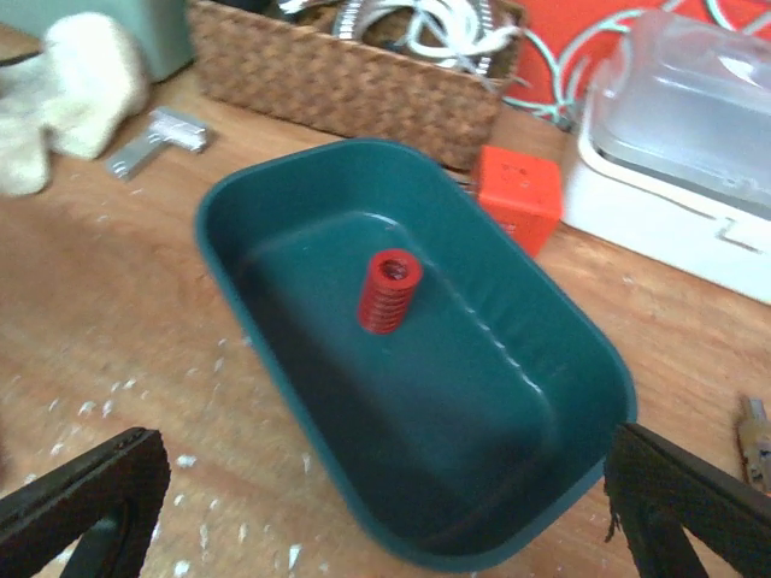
> is it lined up with the wicker basket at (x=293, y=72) within 3.9 cm or not
Reply YES or NO.
NO
> What forward advance puts the fingertips level with the wicker basket? Answer in centimetres.
Approximately 33.6 cm
> how far left-right is the red spring relative to the hand
Answer in centimetres.
Right 0.3 cm
